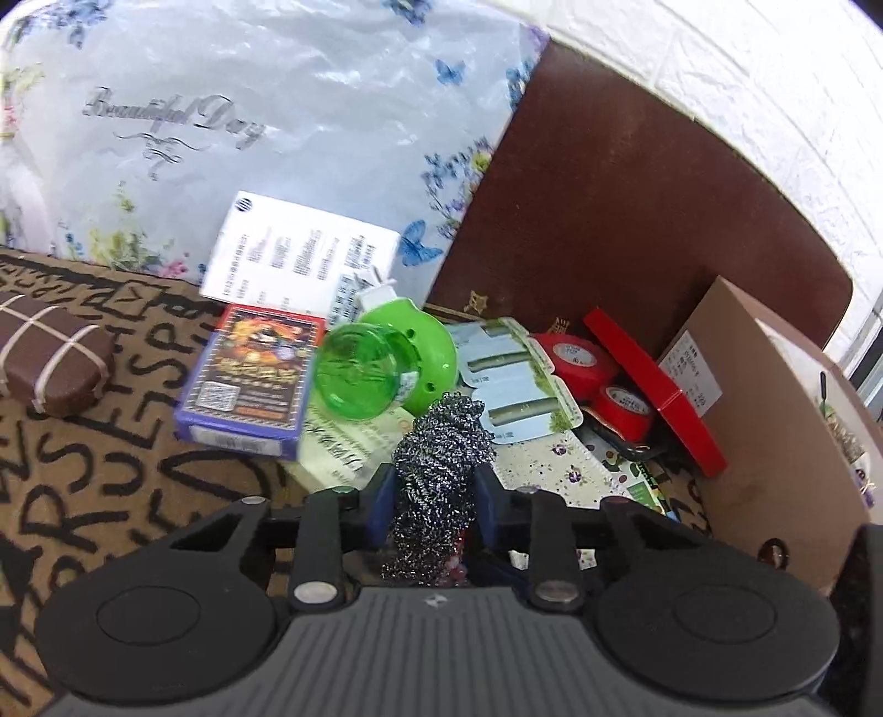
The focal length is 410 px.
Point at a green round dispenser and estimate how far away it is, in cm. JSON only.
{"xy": [386, 364], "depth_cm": 18.2}
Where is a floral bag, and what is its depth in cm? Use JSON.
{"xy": [248, 121], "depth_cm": 22.1}
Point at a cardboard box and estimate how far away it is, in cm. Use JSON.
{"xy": [772, 419], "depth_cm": 20.9}
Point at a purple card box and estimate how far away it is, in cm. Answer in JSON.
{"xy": [248, 380], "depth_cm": 18.2}
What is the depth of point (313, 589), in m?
0.061
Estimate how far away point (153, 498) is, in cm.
15.2
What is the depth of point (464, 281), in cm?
31.3
